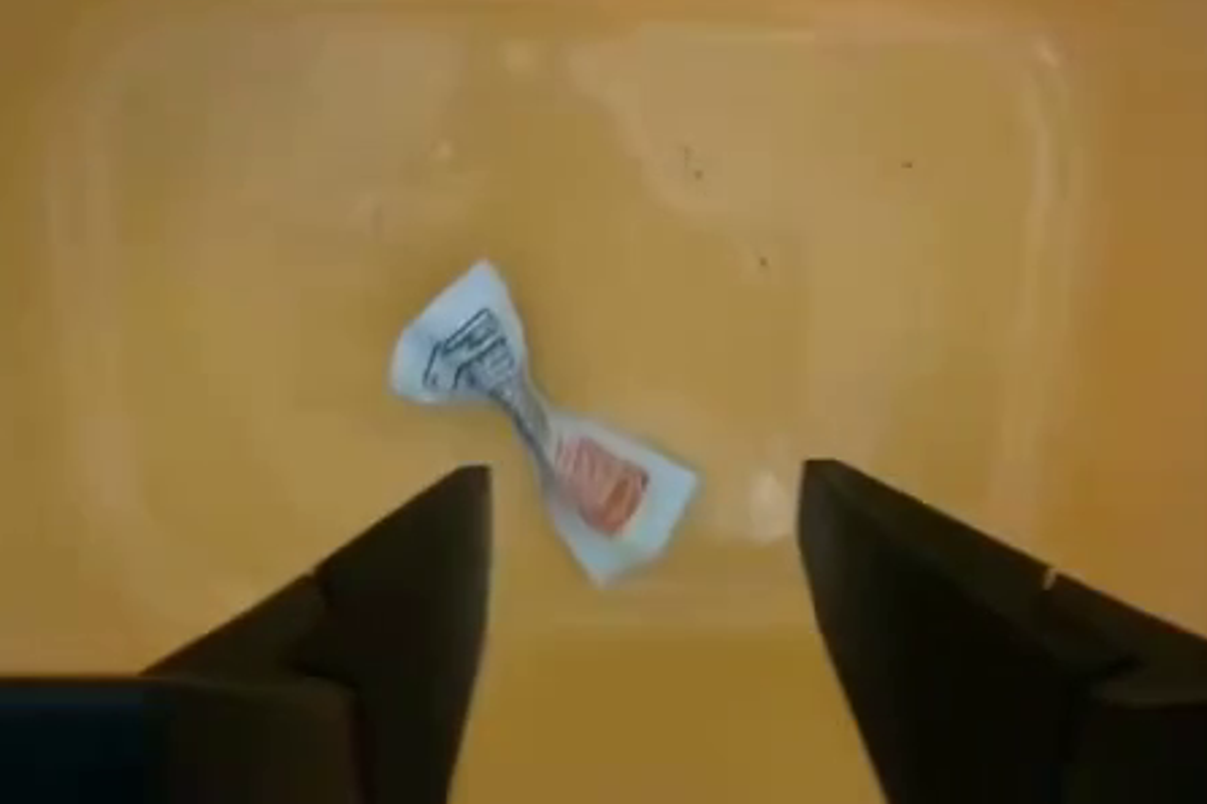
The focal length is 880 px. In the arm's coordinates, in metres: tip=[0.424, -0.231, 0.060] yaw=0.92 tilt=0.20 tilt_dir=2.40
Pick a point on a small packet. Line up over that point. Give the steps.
Small packet: pixel (618, 491)
Spot straight below the gripper: (607, 395)
Error right in the image: about 0.002 m
Error up in the image: about -0.020 m
Image right, in the arm's axes = (cos(yaw), sin(yaw)) = (cos(0.92), sin(0.92)) = (0.606, 0.796)
Image up, in the arm's axes = (-sin(yaw), cos(yaw)) = (-0.796, 0.606)
Move = error right * image right + error up * image up = 0.002 * (0.606, 0.796) + (-0.020) * (-0.796, 0.606) = (0.017, -0.011) m
New position = tip + move = (0.424, -0.231) + (0.017, -0.011) = (0.441, -0.242) m
Length of the move = sqrt(0.017^2 + (-0.011)^2) = 0.02025 m
Lined up already (within 0.02 m)? 0.02025 >= 0.02, so no
